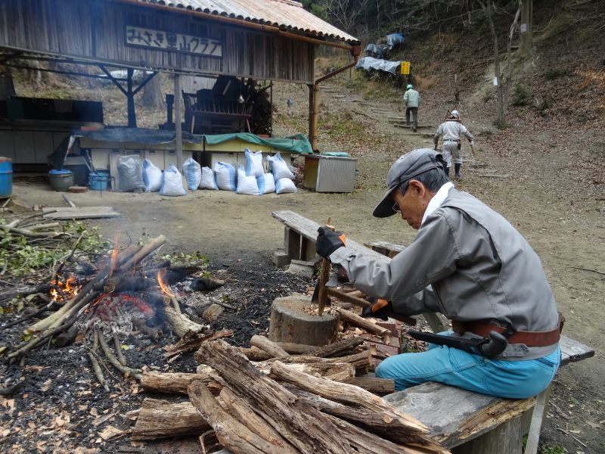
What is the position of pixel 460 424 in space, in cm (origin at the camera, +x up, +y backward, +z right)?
(-94, -212, 75)

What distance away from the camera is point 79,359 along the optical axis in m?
3.38

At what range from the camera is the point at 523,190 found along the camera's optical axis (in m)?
12.4

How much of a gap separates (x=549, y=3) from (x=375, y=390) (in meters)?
27.8

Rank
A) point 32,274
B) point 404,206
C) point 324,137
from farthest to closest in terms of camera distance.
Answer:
1. point 324,137
2. point 32,274
3. point 404,206

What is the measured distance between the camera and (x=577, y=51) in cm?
2038

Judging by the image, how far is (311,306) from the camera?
12.0 feet

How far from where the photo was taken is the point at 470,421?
2166 mm

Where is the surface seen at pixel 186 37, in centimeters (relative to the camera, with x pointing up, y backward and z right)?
(493, -1161, -302)

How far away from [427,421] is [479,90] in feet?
77.0

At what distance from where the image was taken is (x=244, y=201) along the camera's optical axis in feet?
36.3

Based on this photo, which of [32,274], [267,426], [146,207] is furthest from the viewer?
[146,207]

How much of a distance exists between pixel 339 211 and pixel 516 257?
8140 mm

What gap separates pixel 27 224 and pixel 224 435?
588cm

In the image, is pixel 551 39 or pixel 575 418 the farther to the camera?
pixel 551 39

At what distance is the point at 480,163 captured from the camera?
1538cm

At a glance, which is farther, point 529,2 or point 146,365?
point 529,2

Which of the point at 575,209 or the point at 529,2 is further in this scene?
the point at 529,2

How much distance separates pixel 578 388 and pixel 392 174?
2.83 metres

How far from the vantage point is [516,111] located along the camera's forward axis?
19.6 m

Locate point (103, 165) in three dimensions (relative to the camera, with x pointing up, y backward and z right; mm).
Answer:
(1584, -11469, -5120)

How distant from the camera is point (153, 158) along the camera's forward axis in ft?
40.2

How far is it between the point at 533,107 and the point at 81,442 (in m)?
21.1
